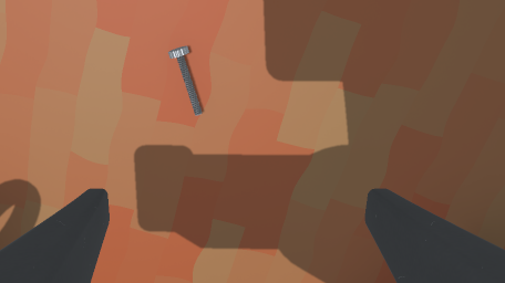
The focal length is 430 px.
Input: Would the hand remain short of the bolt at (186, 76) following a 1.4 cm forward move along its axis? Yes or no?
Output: yes
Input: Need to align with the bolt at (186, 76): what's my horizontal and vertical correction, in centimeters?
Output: left by 1.6 / up by 3.2
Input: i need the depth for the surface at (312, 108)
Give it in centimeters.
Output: 16.1
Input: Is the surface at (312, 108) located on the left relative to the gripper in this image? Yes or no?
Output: no
